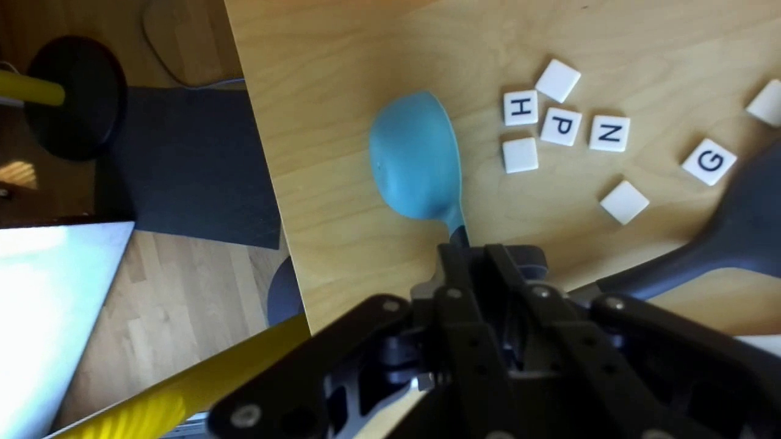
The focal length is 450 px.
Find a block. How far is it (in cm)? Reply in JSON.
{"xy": [711, 160], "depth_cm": 24.4}
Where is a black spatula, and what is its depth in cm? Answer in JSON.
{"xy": [736, 242], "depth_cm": 23.5}
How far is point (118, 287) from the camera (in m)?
1.308
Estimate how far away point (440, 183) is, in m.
0.213
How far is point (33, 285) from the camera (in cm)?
102.5
